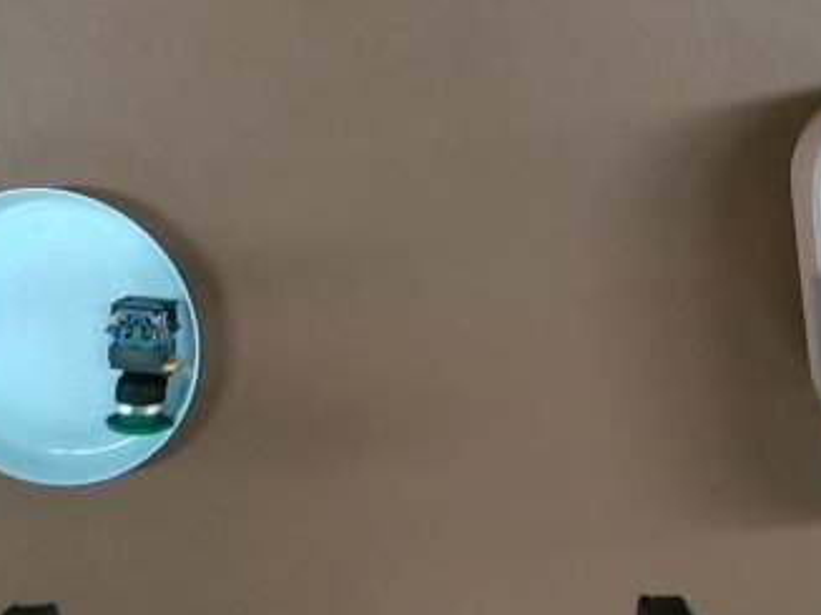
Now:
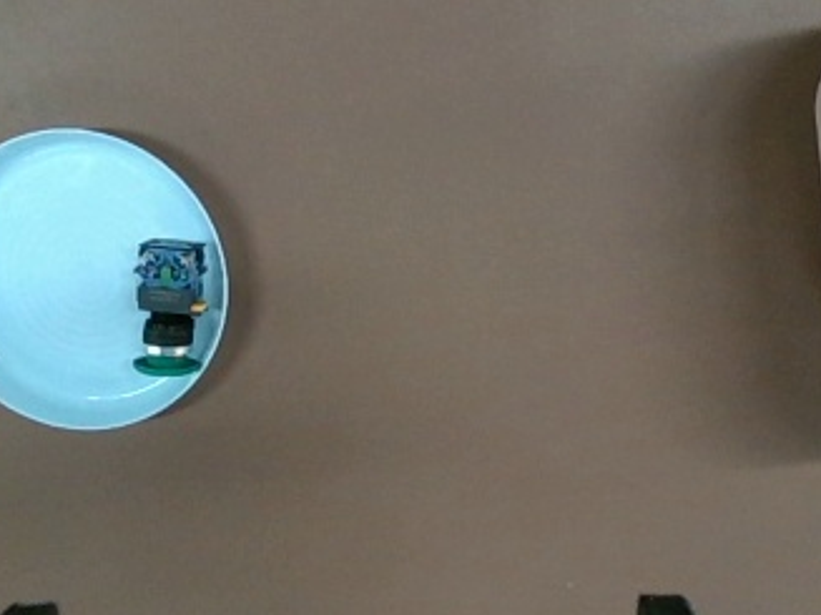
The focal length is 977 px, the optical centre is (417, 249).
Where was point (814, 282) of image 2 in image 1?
[790, 347]
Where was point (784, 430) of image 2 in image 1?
[759, 494]
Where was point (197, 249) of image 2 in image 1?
[169, 308]
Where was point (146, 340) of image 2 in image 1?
[119, 398]
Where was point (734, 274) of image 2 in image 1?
[709, 338]
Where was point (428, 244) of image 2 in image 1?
[400, 304]
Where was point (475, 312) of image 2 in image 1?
[448, 372]
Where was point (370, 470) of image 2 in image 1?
[342, 527]
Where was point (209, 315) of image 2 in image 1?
[182, 372]
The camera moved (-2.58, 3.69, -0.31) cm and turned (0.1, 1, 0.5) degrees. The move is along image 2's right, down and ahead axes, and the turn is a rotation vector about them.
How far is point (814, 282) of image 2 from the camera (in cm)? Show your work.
Same point in image 1: (790, 347)
Lens distortion: small
With the camera's turn undone = (790, 347) rotated by (-0.1, -1, -0.5) degrees = (771, 345)
Disparity in y = 345 − 282 = 63 px
Pixels from centre = 345 − 249 = 96 px
Depth = (focal length × move down − pixels from centre × move ahead) ÷ disparity = (977 × 3.69 − 96 × (-0.31)) ÷ 63 = (3605.13 − (-29.76)) ÷ 63 = 3634.89 ÷ 63 = 57.7 cm
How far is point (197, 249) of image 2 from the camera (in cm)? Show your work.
Same point in image 1: (169, 308)
Lens distortion: small
With the camera's turn undone = (169, 308) rotated by (-0.1, -1, -0.5) degrees = (151, 312)
Disparity in y = 312 − 249 = 63 px
Pixels from centre = 312 − 249 = 63 px
Depth = (focal length × move down − pixels from centre × move ahead) ÷ disparity = (977 × 3.69 − 63 × (-0.31)) ÷ 63 = (3605.13 − (-19.53)) ÷ 63 = 3624.66 ÷ 63 = 57.5 cm
